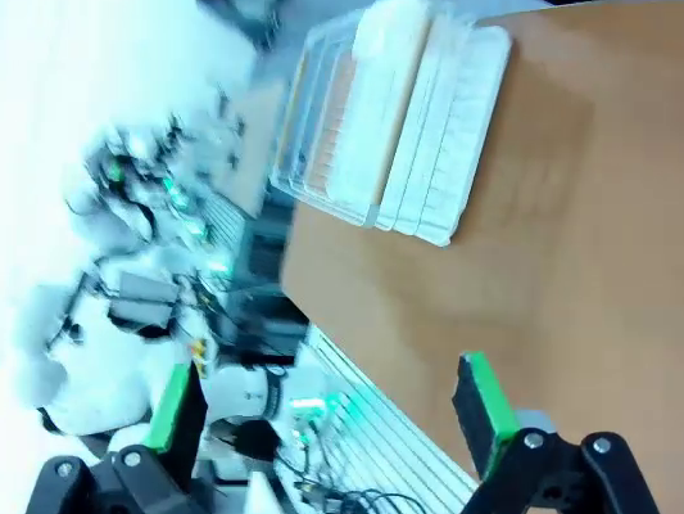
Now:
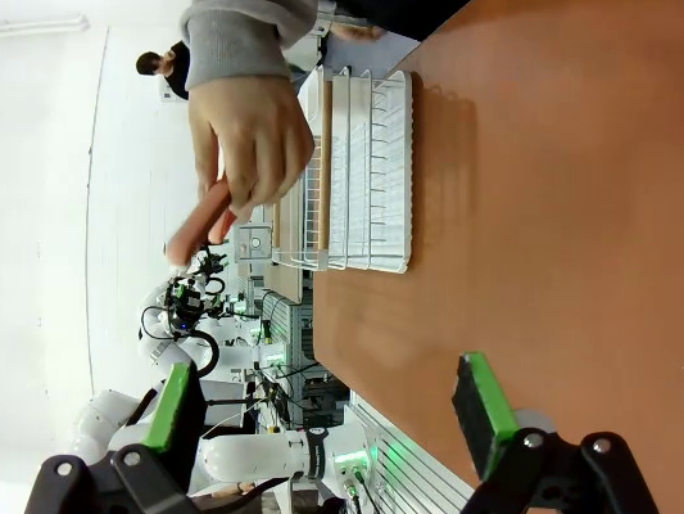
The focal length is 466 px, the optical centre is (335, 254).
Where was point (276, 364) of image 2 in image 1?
[219, 276]
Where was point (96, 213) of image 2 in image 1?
[54, 77]
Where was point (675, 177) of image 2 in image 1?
out of view
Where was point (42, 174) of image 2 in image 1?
[8, 27]
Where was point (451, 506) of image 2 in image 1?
[421, 486]
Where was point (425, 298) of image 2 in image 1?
[465, 280]
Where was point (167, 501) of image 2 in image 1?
on the gripper
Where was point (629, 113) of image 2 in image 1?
out of view
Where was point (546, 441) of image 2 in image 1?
on the gripper
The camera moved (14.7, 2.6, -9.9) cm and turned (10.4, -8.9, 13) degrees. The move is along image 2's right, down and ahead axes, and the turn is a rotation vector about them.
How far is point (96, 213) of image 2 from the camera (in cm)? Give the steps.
Match in image 1: (54, 77)
Lens distortion: too large to triangulate
Estimated depth ≈ 445.1 cm
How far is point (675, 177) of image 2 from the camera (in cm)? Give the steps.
Match in image 1: out of view, so can't triangulate
Estimated depth ≈ 26.7 cm
